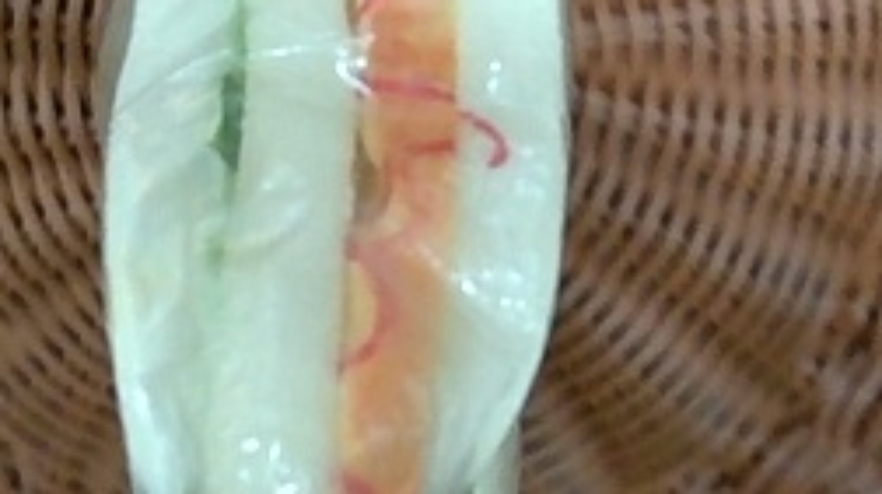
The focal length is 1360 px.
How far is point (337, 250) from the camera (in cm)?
14.1
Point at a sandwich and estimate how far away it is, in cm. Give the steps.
Position in the image: (344, 120)
Endpoints: (103, 243), (561, 243)
Size in pixels = 561 - 103 = 458 px
Physical size: about 4.9 cm
Distance = focal length * physical size / size in pixels = 1360 * 4.9 / 458 = 14.6 cm
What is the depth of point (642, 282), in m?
0.249
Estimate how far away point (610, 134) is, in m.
0.244
